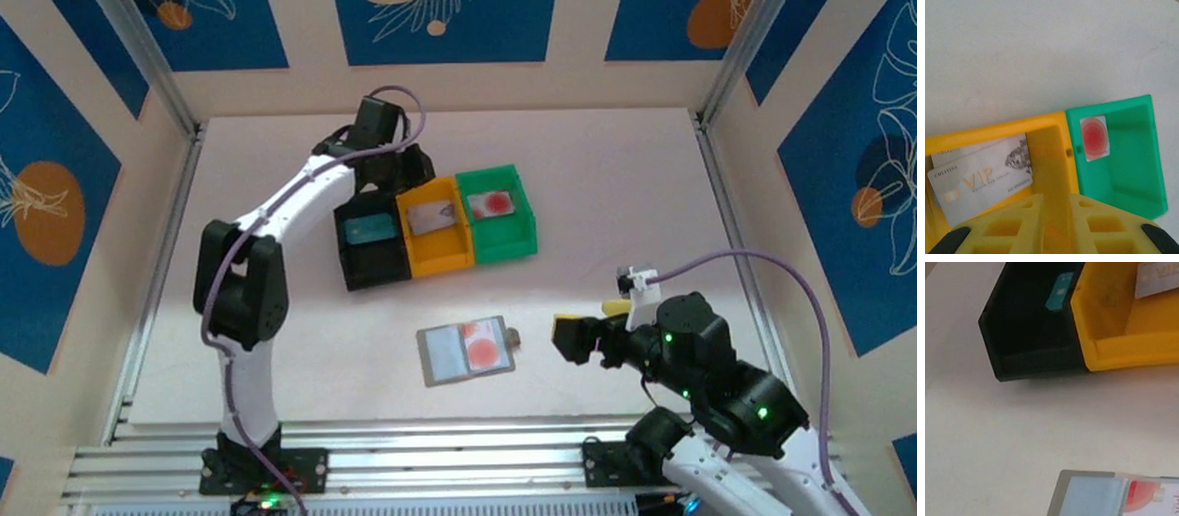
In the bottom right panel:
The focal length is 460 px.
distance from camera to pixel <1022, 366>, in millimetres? I'd estimate 489 millimetres.
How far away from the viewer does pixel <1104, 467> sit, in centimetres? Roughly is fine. Maybe 40 centimetres.
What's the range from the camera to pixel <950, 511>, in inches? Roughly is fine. Depth: 19 inches.
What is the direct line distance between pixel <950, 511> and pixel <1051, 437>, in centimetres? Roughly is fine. The distance is about 13 centimetres.
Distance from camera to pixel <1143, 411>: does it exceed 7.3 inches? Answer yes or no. yes
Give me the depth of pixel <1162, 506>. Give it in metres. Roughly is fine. It's about 0.33 metres away.
